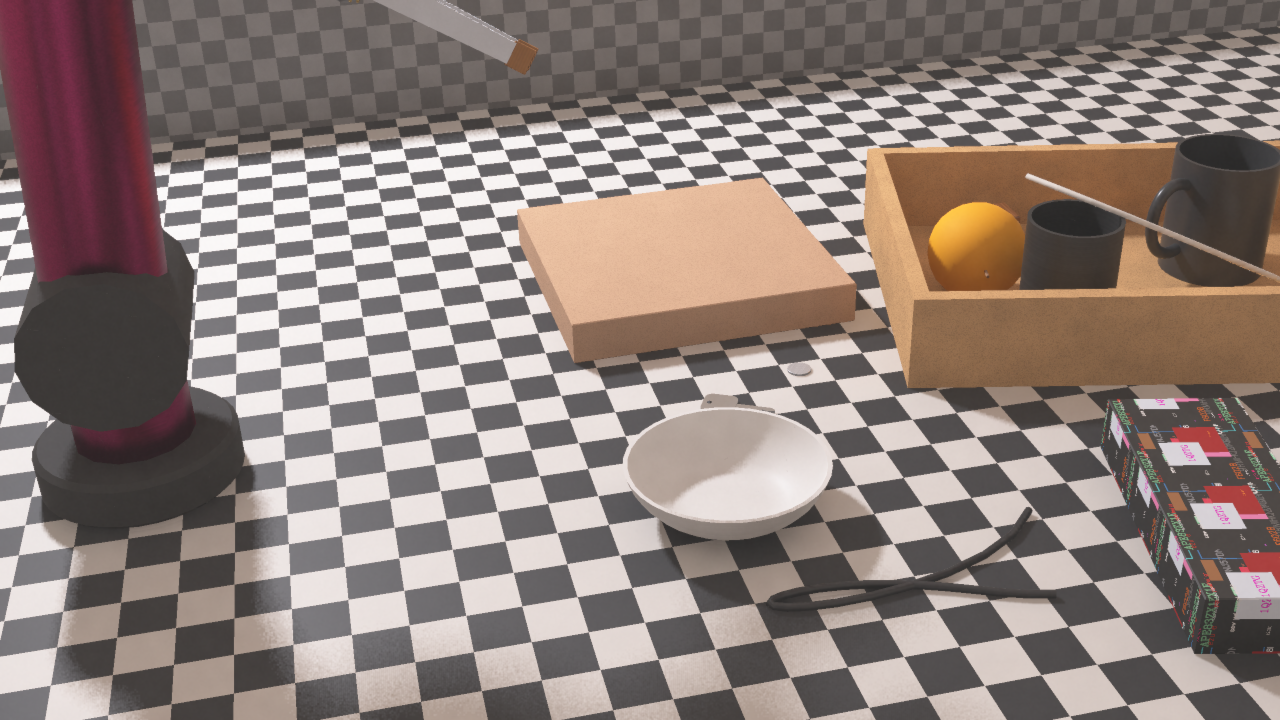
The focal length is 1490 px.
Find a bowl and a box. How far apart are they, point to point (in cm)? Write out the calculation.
Bowl: at (727, 471), depth ≈ 102.5 cm
Box: at (1204, 514), depth ≈ 90.5 cm
Gap across the image ≈ 28.4 cm
Depth gap = 102.5 - 90.5 = 12.0 cm
Straight-line distance = sqrt(gap across the image^2 + depth gap^2) = sqrt(28.4^2 + 12.0^2) = 30.8 cm
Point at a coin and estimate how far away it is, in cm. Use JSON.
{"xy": [799, 369], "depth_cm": 114.9}
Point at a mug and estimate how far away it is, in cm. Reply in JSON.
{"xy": [1216, 208], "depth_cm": 121.5}
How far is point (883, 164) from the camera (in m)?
1.314
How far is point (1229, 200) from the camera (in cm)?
120.9
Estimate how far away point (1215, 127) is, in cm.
157.4
